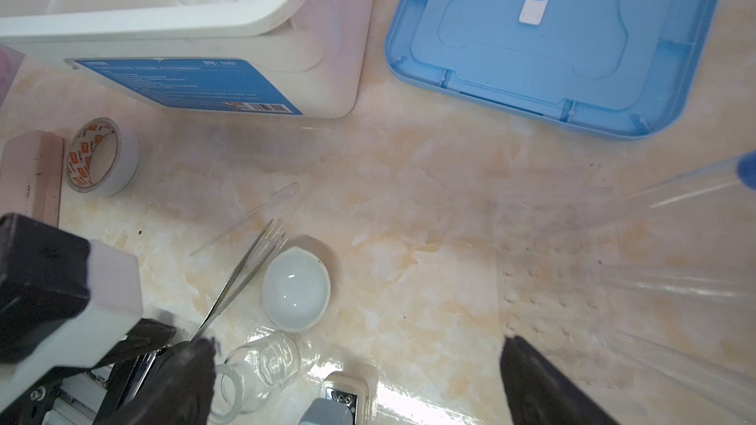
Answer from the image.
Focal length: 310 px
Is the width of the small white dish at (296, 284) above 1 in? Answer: yes
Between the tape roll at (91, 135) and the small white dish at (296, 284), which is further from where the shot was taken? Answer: The farther one is the tape roll.
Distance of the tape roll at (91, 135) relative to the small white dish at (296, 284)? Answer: ~339 mm
